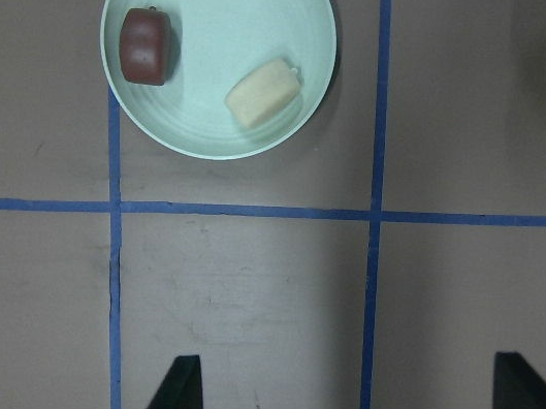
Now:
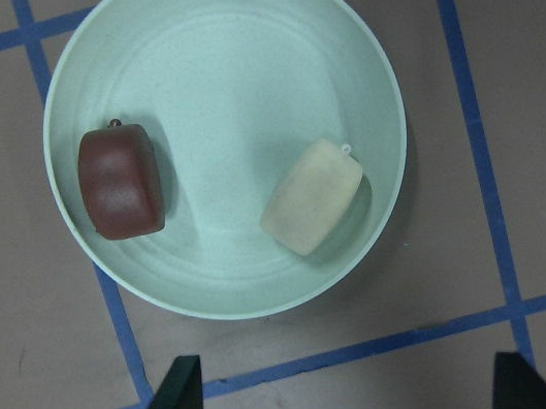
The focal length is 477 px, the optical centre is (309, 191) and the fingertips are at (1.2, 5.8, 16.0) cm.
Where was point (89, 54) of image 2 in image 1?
out of view
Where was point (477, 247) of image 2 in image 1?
[362, 165]
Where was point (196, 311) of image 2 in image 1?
[167, 143]
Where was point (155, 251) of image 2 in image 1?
[152, 101]
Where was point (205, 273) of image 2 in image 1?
[180, 126]
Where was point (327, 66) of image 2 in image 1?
[299, 16]
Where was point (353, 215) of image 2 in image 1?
[287, 117]
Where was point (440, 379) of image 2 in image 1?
[313, 247]
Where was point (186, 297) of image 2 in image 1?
[163, 135]
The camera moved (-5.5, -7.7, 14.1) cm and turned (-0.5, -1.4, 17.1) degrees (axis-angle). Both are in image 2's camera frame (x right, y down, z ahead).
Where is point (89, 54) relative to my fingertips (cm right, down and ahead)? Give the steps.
In image 1: out of view, so can't triangulate
Depth by eye ≈ 26.2 cm
Right of the camera = (x − centre x) × depth / focal length = (89 − 309) × 26.2 / 477 = -12.1 cm
Down from the camera = (y − centre y) × depth / focal length = (54 − 191) × 26.2 / 477 = -7.5 cm
Offset = (right, down, depth) − fingertips = (-12.1, -7.5, 26.2) − (1.2, 5.8, 16.0) = (-13.3, -13.3, 10.2) cm
Would the fingertips close on that exact spot? no
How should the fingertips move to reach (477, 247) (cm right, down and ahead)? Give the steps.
In image 1: (362, 165)
Lens distortion: small
Corrected for the turn = (362, 165) rotated by (0.5, 1.4, -17.1) degrees = (363, 145)
Disparity in x = 363 − 477 = -114 px
Pixels from centre = 363 − 309 = 54 px
Depth = (focal length × move right − pixels from centre × move ahead) / disparity = (477 × (-5.5) − 54 × 14.1) / (-114) = (-2623.5 − 761.4) / (-114) = -3384.9 / (-114) = 29.7 cm
Right of the camera = (x − centre x) × depth / focal length = (477 − 309) × 29.7 / 477 = 10.5 cm
Down from the camera = (y − centre y) × depth / focal length = (247 − 191) × 29.7 / 477 = 3.5 cm
Offset = (right, down, depth) − fingertips = (10.5, 3.5, 29.7) − (1.2, 5.8, 16.0) = (9.3, -2.3, 13.7) cm
Would the fingertips close on that exact spot? no
